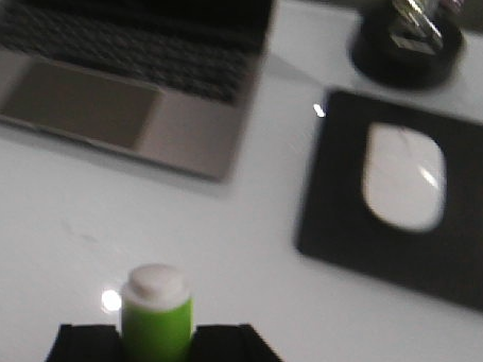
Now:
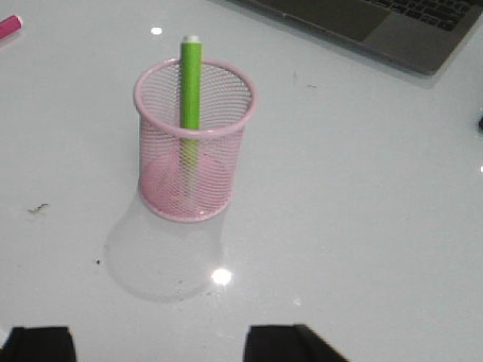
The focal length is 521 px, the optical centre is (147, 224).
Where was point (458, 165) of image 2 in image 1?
[281, 313]
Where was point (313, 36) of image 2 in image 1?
[78, 150]
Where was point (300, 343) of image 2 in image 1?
on the gripper
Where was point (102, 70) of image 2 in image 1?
out of view
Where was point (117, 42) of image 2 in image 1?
out of view
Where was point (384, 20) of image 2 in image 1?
[158, 108]
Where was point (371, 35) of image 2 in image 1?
[145, 136]
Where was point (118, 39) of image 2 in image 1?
out of view
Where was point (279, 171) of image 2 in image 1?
out of view
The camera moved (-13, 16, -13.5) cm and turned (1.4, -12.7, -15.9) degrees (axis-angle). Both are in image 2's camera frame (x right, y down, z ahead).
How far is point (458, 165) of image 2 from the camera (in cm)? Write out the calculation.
Same point in image 1: (281, 313)
Lens distortion: small
Without the rotation = (281, 313) rotated by (-1.4, 12.7, 15.9) degrees = (378, 387)
Parallax in y = 387 - 165 = 222 px
Pixels from centre = 387 - 224 = 163 px
Depth = (focal length * move down - pixels from centre * move ahead) / parallax = (521 * 16 - 163 * (-13.5)) / 222 = (8336 - (-2200.5)) / 222 = 10536.5 / 222 = 47.5 cm
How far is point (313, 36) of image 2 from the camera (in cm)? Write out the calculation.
Same point in image 1: (78, 150)
Lens distortion: small
Without the rotation = (78, 150) rotated by (-1.4, 12.7, 15.9) degrees = (214, 163)
Parallax in y = 163 - 36 = 127 px
Pixels from centre = 163 - 224 = -61 px
Depth = (focal length * move down - pixels from centre * move ahead) / parallax = (521 * 16 - (-61) * (-13.5)) / 127 = (8336 - 823.5) / 127 = 7512.5 / 127 = 59.2 cm
